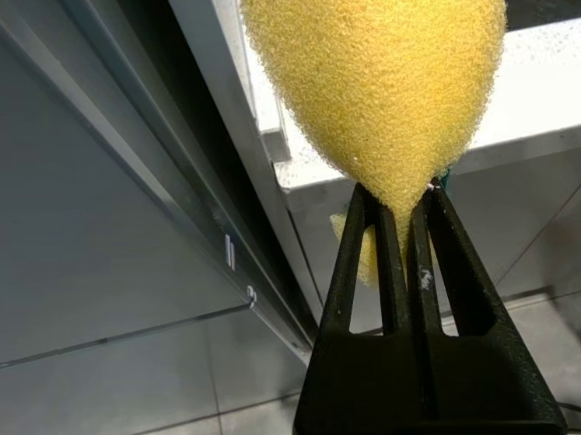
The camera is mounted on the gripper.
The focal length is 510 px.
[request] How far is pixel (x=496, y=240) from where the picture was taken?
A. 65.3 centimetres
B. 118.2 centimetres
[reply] A.
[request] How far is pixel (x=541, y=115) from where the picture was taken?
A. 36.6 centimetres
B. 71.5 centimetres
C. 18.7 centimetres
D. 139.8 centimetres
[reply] A.
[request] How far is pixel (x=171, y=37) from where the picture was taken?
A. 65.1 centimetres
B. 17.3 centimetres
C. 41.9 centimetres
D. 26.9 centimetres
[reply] D.
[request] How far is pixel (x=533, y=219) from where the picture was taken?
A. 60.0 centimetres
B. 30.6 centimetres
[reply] A.
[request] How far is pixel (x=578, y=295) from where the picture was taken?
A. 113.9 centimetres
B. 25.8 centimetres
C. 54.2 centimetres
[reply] A.
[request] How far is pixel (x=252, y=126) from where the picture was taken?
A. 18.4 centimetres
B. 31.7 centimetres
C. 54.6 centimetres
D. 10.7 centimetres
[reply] B.
